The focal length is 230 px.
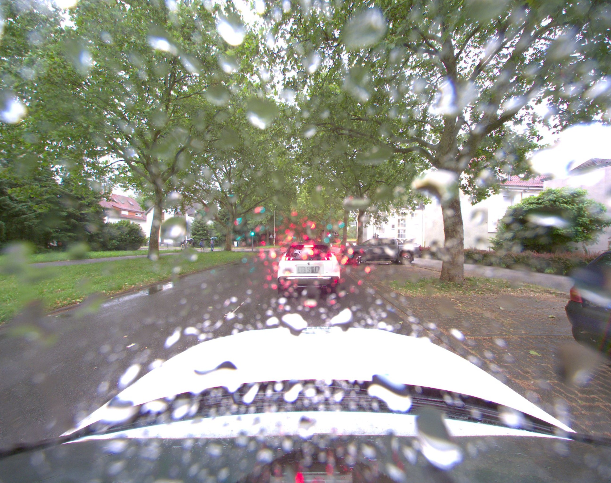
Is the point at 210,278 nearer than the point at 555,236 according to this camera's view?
Yes

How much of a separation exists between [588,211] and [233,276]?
17917 millimetres

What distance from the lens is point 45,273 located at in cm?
847

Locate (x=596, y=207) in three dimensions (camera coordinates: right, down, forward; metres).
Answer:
(14.46, -1.63, 11.55)

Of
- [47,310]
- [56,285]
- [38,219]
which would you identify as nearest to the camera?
[47,310]

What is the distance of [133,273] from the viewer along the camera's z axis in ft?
30.2

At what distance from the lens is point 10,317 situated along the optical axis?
4.32 meters

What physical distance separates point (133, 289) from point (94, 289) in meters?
0.95

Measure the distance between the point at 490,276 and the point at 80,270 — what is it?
1622 cm

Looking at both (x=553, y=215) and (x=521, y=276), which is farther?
(x=553, y=215)

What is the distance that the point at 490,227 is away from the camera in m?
21.7

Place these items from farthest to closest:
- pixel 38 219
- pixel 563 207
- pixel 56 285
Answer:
1. pixel 38 219
2. pixel 563 207
3. pixel 56 285

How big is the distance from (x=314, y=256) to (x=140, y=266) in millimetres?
9744

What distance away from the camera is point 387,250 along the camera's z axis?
1517 cm

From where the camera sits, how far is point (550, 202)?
40.2ft

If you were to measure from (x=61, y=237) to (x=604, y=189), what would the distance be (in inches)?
1703

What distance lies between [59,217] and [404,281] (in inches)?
1253

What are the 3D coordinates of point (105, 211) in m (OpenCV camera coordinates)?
(-24.77, -3.47, 27.70)

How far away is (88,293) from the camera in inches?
238

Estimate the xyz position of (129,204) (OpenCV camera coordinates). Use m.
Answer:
(-48.81, -9.46, 61.84)

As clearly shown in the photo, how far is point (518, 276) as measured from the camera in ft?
30.6

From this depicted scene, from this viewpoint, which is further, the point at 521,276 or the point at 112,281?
the point at 521,276

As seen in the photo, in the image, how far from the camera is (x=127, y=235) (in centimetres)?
2882
